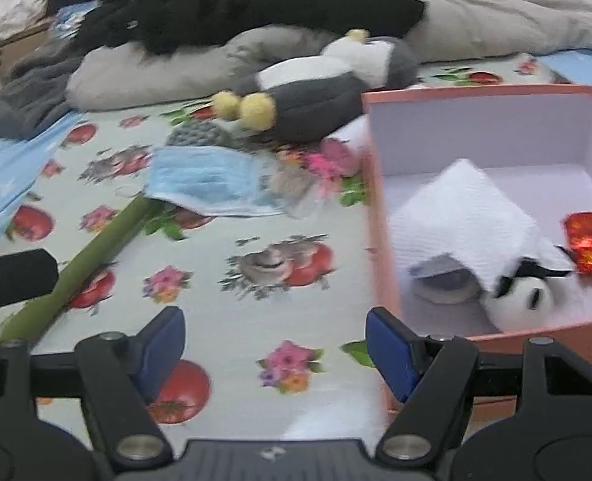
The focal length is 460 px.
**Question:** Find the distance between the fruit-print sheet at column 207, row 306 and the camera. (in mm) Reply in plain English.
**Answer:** About 456 millimetres.

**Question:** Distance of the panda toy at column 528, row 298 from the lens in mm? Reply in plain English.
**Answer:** The camera is 333 millimetres from the panda toy at column 528, row 298.

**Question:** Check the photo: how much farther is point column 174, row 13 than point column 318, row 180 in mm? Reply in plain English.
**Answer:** Point column 174, row 13 sits 205 millimetres further back.

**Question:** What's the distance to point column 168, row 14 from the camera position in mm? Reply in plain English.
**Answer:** The camera is 793 millimetres from point column 168, row 14.

